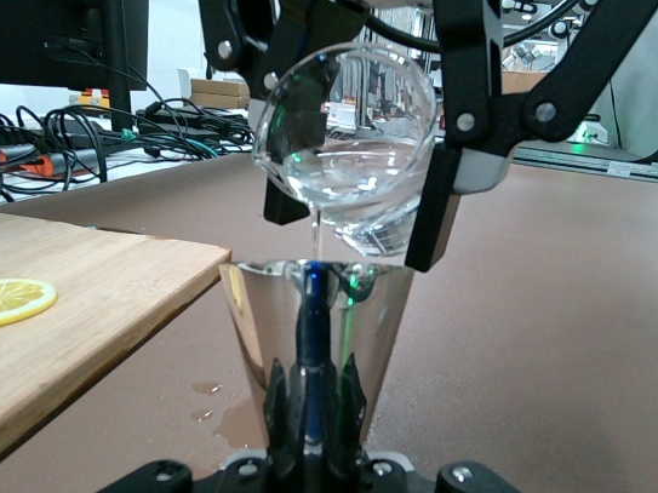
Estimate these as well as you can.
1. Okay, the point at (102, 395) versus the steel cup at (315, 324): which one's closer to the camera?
steel cup at (315, 324)
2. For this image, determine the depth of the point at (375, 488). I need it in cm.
10.5
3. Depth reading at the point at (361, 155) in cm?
17.6
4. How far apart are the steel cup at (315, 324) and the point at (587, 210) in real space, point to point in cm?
79.8
